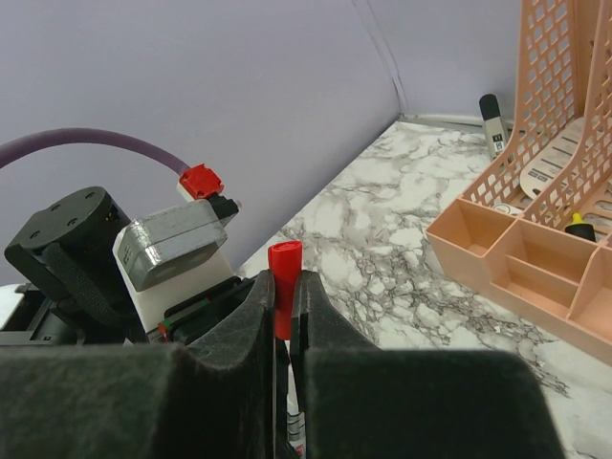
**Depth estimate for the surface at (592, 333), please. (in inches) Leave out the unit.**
13.2

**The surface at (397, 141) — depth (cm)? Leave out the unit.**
78.5

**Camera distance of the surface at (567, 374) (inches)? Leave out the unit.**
14.2

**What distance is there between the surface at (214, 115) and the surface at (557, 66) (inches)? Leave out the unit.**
20.6

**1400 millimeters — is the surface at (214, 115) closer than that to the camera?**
yep

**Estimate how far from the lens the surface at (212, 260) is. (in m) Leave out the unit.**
0.215

